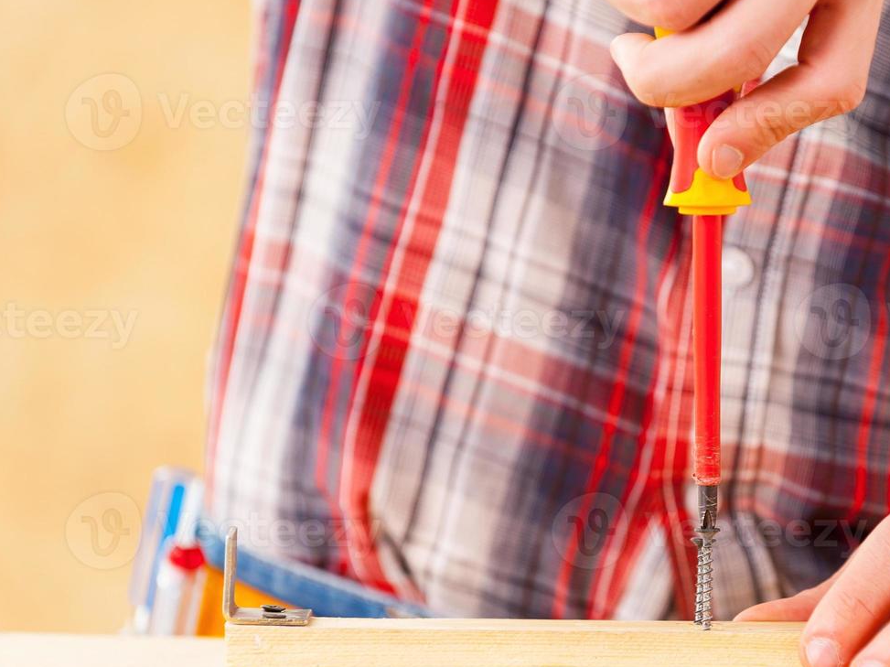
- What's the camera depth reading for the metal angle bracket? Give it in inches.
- 19.0 inches
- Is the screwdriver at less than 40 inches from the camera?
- Yep
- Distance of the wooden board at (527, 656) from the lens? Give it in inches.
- 18.7 inches
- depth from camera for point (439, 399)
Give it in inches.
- 23.9 inches
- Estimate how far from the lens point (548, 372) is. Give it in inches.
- 23.8 inches
